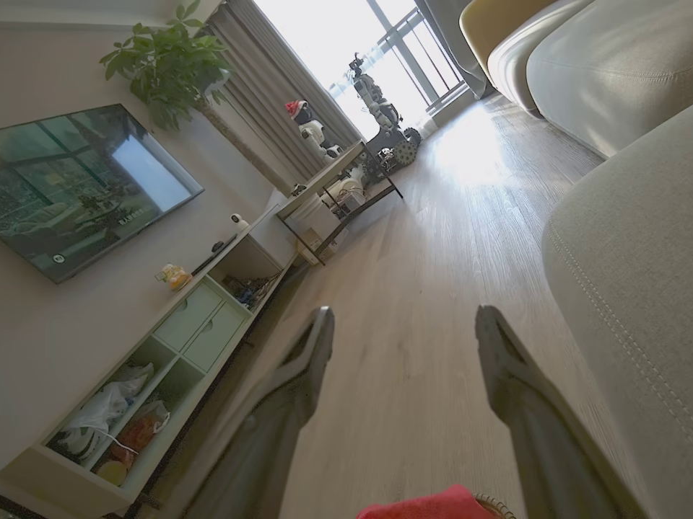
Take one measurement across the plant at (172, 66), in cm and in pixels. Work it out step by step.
True size ~ 74.5 cm
Endpoints: (131, 92), (218, 39)
Size in pixels = sqrt((218 - 131)**2 + (92 - 39)**2) = 102 px
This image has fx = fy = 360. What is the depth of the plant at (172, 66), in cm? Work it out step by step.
Depth = focal length * true size / size in pixels = 360 * 74.5 / 102 = 262.9 cm
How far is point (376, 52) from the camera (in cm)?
346.4
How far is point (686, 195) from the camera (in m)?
0.29
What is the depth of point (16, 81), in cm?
198.6
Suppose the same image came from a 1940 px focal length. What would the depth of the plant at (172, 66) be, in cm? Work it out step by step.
Depth = focal length * true size / size in pixels = 1940 * 74.5 / 102 = 1417.0 cm
